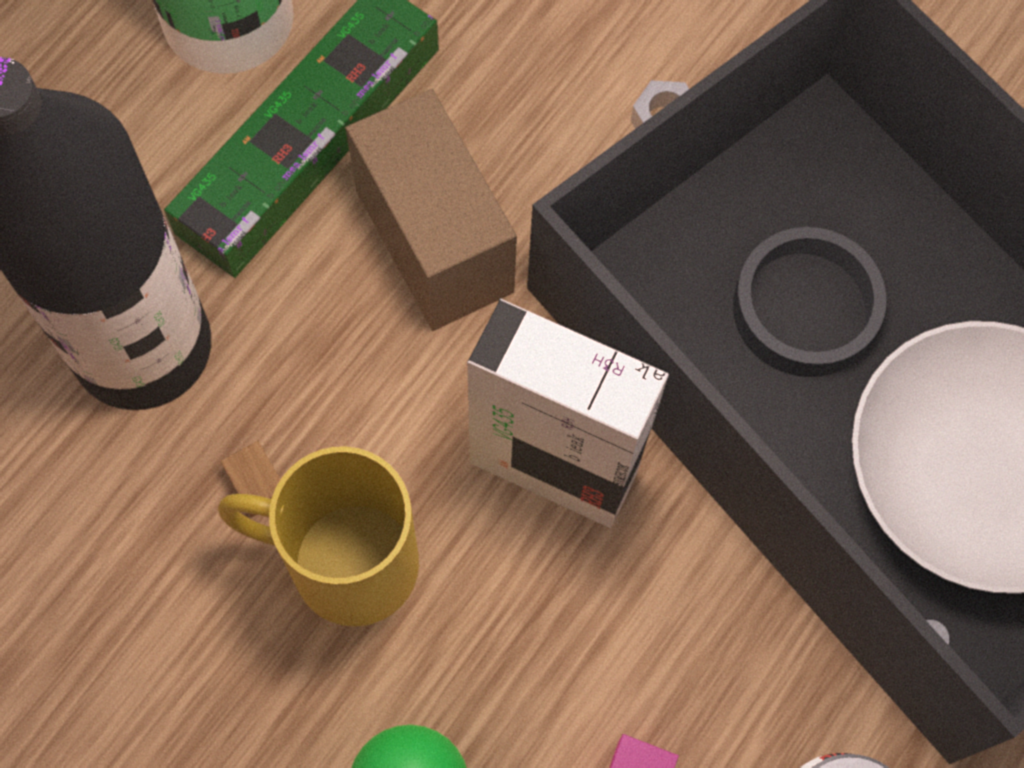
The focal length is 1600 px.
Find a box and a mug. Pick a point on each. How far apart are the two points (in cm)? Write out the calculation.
Box: pixel (559, 412), depth ≈ 81.1 cm
Mug: pixel (338, 533), depth ≈ 95.1 cm
Offset in the image plane ≈ 14.7 cm
Depth offset = 95.1 − 81.1 = 14.0 cm
Straight-line distance = √(offset in the image plane² + depth offset²) = √(14.7² + 14.0²) = 20.3 cm
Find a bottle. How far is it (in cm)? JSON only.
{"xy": [94, 248], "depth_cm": 77.4}
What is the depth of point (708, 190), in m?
1.033
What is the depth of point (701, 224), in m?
1.024
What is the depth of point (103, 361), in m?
0.898
